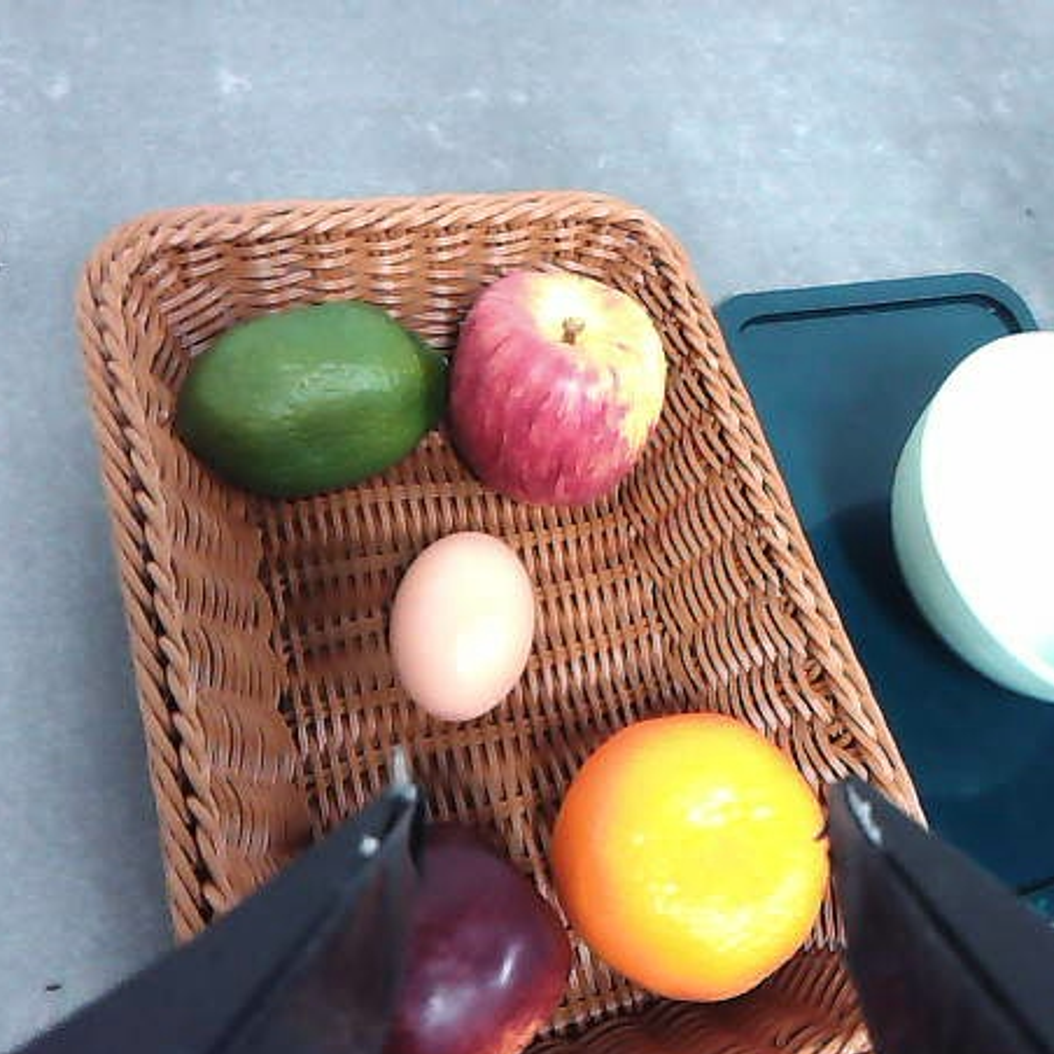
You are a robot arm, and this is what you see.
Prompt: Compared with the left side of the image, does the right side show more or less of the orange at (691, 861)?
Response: more

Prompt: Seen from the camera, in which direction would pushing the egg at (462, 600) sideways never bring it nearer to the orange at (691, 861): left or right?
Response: left

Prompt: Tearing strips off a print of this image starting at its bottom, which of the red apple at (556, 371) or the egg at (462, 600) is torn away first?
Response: the egg

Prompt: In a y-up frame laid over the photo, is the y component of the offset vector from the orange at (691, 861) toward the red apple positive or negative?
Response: positive

